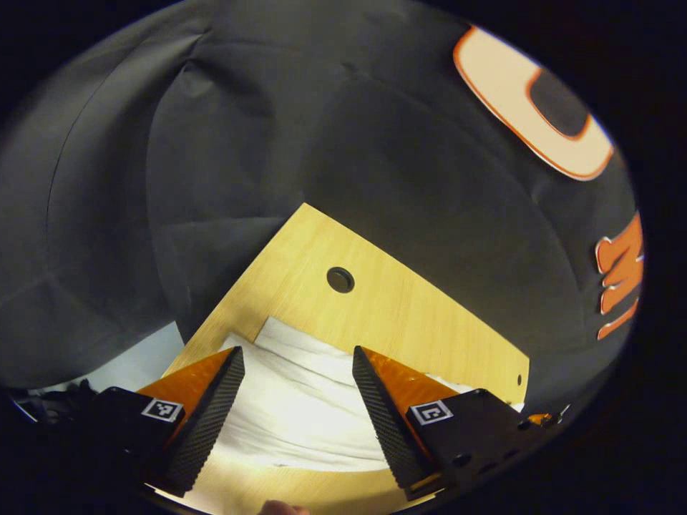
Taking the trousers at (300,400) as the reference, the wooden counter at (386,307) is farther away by one hundred ninety-seven millimetres.
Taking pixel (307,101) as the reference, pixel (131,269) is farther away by ninety-three millimetres.
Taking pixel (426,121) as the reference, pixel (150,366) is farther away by three hundred seven millimetres.
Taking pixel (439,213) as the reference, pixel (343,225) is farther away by one hundred forty-five millimetres.
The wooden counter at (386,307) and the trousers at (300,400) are two hundred sixty-one millimetres apart.
